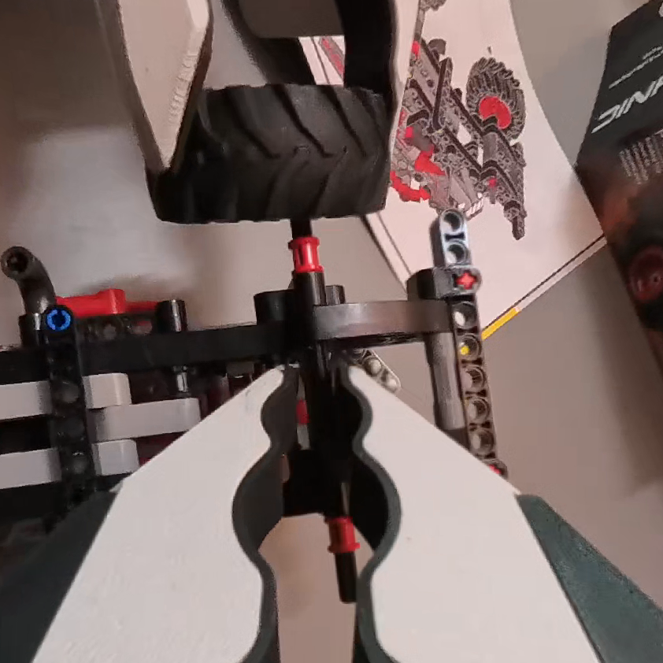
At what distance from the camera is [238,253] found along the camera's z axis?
0.252 meters

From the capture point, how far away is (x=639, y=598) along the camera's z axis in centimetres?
7.4

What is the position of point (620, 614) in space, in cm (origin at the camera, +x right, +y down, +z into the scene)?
(3.5, 3.4, 7.2)

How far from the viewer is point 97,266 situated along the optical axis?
0.744 feet

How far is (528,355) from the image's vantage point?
306 mm

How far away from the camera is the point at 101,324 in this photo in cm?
16.0

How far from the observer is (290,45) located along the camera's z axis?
0.922 feet

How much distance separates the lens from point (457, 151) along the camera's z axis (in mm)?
309

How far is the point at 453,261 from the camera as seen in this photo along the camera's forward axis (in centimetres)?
16.3

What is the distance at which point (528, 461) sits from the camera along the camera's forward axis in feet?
0.960
